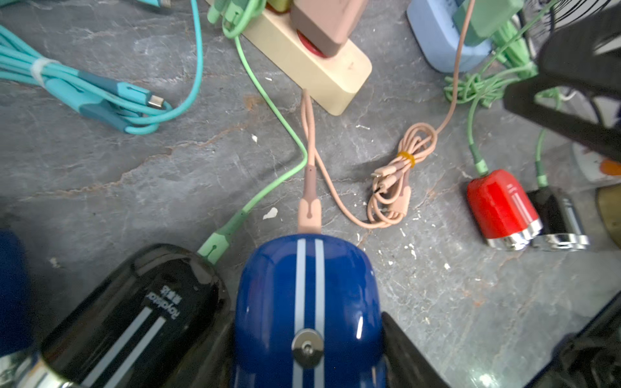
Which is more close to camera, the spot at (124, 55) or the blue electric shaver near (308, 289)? blue electric shaver near (308, 289)
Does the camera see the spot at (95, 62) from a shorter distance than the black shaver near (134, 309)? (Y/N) N
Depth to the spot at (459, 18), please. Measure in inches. 9.5
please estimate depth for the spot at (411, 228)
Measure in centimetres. 19.4
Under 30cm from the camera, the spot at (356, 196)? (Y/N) Y
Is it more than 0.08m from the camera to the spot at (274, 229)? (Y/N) Y
